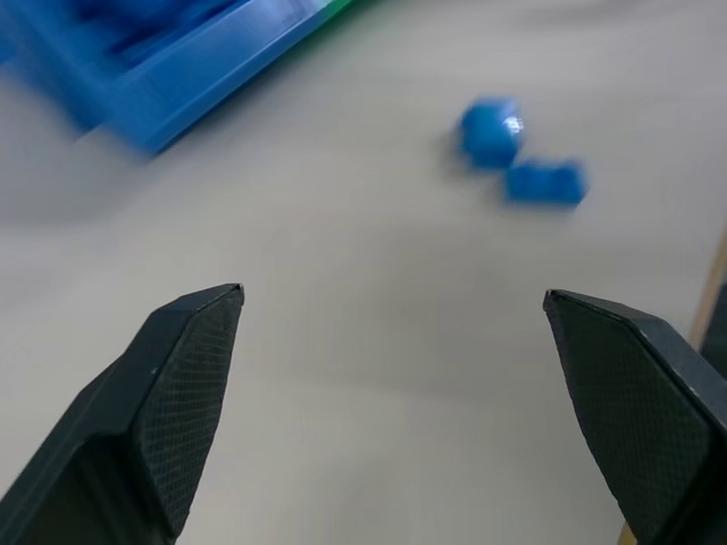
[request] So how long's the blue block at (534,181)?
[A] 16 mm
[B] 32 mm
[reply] B
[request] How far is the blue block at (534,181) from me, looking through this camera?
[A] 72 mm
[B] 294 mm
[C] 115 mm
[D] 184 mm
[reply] D
